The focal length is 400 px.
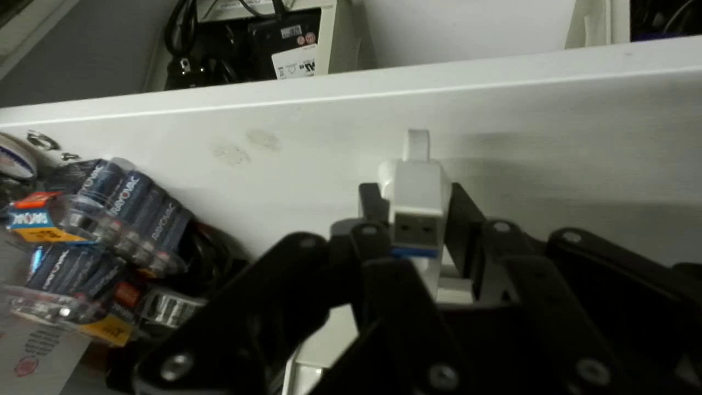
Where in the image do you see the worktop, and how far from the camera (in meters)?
(307, 175), 0.230 meters

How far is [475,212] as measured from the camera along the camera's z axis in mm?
143

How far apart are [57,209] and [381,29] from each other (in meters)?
0.40

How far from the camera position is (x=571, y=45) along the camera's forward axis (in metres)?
0.45

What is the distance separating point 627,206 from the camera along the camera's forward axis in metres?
0.20

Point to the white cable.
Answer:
[418,187]

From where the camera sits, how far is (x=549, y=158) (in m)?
0.18

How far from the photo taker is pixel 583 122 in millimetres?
159

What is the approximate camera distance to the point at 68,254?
0.25 meters

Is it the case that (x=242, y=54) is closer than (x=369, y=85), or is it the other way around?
(x=369, y=85)

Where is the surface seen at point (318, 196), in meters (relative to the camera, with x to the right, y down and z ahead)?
(-0.021, -0.002, 0.246)

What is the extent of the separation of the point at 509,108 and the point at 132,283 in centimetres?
25.4

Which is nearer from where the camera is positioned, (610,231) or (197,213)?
(610,231)

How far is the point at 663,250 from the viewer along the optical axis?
229mm

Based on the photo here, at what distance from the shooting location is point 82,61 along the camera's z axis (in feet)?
1.22

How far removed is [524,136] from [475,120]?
23mm

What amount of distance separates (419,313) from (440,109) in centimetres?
10.9

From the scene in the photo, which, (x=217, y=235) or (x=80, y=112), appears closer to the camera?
(x=80, y=112)

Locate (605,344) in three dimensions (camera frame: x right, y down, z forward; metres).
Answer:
(0.046, 0.027, 0.073)
